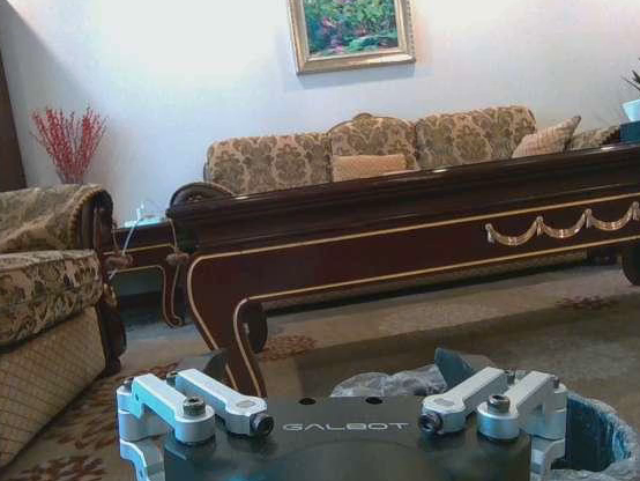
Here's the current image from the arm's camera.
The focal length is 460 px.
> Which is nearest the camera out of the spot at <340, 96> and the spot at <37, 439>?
The spot at <37, 439>
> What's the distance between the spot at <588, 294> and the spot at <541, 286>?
0.25 m
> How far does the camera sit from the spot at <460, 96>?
3.14 m
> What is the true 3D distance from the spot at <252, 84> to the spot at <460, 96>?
1.40 m
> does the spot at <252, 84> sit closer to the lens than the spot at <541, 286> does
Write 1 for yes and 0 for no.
0
